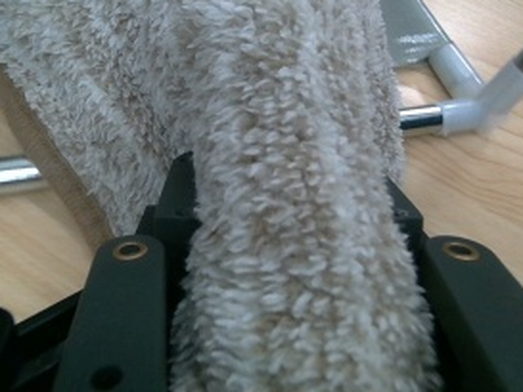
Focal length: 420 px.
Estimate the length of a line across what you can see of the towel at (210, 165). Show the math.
True size ≈ 8.2 cm
Edges: (60, 189), (401, 137)
Size in the image = √((401 - 60)² + (189 - 137)²) = 345 px
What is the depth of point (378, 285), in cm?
6.4
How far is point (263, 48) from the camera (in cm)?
8.2
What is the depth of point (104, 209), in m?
0.093
